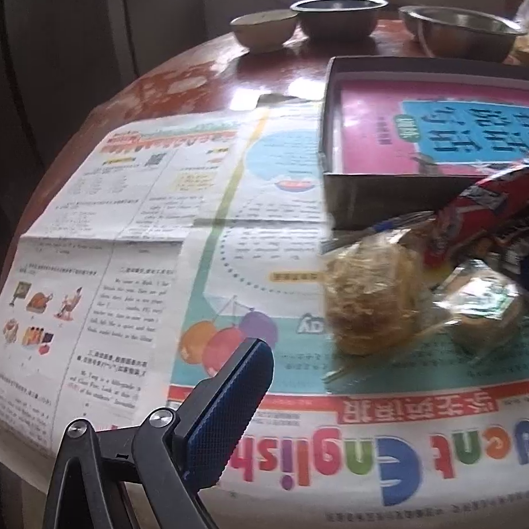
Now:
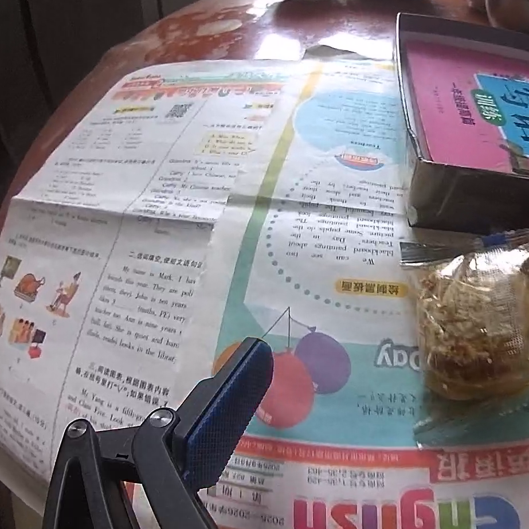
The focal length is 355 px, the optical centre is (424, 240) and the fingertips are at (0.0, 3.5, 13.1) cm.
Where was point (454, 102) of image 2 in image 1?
[375, 128]
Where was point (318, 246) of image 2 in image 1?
[258, 250]
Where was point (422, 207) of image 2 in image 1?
[335, 212]
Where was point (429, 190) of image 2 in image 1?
[336, 197]
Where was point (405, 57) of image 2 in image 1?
[337, 95]
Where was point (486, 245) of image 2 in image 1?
[376, 231]
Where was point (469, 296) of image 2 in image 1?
[356, 267]
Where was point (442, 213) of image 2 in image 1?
[353, 216]
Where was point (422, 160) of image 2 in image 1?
[326, 173]
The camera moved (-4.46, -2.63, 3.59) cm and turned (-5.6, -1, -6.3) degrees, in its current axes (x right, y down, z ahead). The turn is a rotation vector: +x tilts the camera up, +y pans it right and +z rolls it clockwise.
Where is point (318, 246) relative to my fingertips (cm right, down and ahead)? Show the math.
Match in image 1: (258, 250)
Lens distortion: too large to triangulate
Estimated depth ≈ 15.9 cm
Right of the camera ≈ -4.9 cm
Down from the camera ≈ 0.3 cm
Offset = (right, down, depth) − fingertips = (-4.9, 0.3, 15.9) − (0.0, 3.5, 13.1) = (-4.9, -3.2, 2.8) cm
Would closing now pinch that exact spot? no
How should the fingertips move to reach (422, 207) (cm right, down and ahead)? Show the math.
Match in image 1: (335, 212)
Lens distortion: small
Corrected for the turn = (335, 212) rotated by (5.6, 1, 6.3) degrees = (346, 168)
Shift in x = 346 − 422 = -76 px
Pixels from centre = 346 − 424 = -78 px
Depth = (focal length × move right − pixels from centre × move ahead) ÷ shift = (355 × (-4.46) − (-78) × 3.59) ÷ (-76) = (-1583.3 − (-280.02)) ÷ (-76) = -1303.28 ÷ (-76) = 17.1 cm
Right of the camera = (x − centre x) × depth ÷ focal length = (422 − 424) × 17.1 ÷ 355 = -0.1 cm
Down from the camera = (y − centre y) × depth ÷ focal length = (207 − 240) × 17.1 ÷ 355 = -1.6 cm
Offset = (right, down, depth) − fingertips = (-0.1, -1.6, 17.1) − (0.0, 3.5, 13.1) = (-0.1, -5.1, 4.0) cm
Would closing now pinch that exact spot? no
